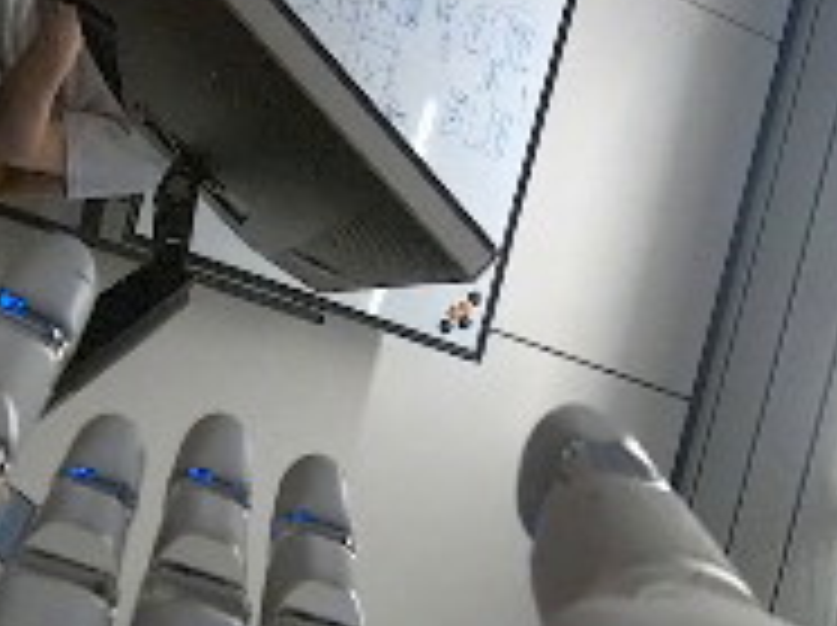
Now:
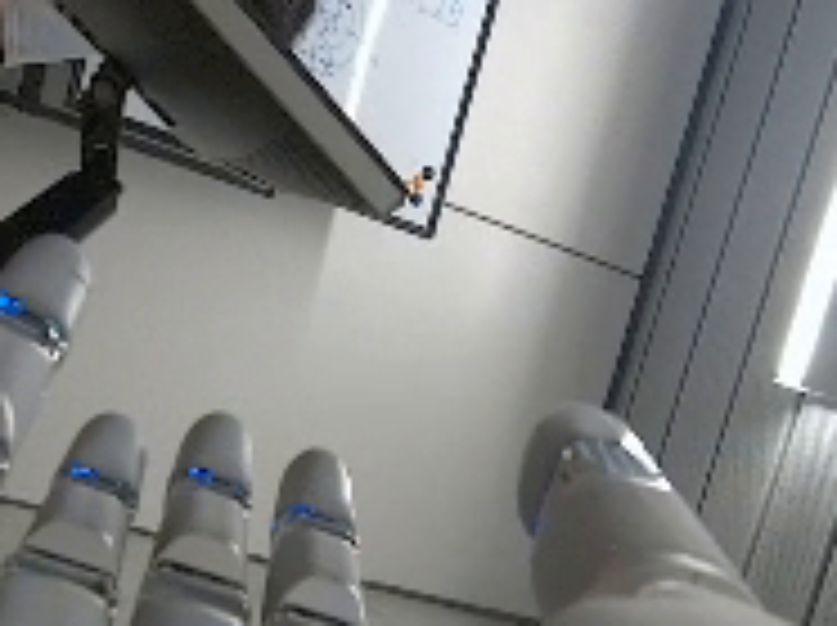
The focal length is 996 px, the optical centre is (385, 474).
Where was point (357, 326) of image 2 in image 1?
[406, 452]
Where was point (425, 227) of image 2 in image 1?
[472, 351]
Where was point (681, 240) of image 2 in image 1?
[730, 361]
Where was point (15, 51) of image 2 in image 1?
[78, 185]
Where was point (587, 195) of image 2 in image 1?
[632, 321]
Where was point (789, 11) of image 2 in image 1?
[826, 136]
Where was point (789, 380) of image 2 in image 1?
out of view
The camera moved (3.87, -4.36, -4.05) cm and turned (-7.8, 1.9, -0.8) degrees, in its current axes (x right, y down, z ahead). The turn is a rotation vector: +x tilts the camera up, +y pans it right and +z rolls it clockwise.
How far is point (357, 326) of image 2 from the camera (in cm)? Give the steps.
In image 1: (406, 452)
Lens distortion: small, but non-square pixels can throw off triangulation
Estimated depth ≈ 228.9 cm
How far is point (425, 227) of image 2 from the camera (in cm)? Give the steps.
In image 1: (472, 351)
Lens distortion: small, but non-square pixels can throw off triangulation
Estimated depth ≈ 218.4 cm
